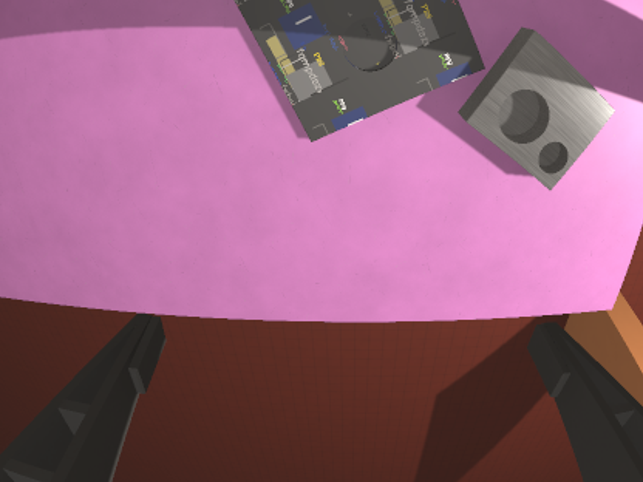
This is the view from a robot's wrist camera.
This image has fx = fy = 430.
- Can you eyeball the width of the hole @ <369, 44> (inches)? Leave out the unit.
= 2
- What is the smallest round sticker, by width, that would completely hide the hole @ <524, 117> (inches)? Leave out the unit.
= 2
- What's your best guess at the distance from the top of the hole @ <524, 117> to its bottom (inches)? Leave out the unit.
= 1
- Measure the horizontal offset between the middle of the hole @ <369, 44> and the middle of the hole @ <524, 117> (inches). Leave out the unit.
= 6
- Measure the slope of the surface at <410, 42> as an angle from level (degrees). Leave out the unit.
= 0
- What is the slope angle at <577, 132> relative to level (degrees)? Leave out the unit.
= 0
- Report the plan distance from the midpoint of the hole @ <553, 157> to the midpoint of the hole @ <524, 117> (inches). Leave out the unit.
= 2
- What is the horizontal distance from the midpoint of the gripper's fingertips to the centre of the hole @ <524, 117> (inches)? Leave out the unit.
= 6
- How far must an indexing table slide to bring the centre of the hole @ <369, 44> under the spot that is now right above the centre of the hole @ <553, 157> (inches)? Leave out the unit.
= 7
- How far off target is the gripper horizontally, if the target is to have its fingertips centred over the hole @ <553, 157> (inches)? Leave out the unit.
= 7
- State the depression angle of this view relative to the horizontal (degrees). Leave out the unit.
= 58
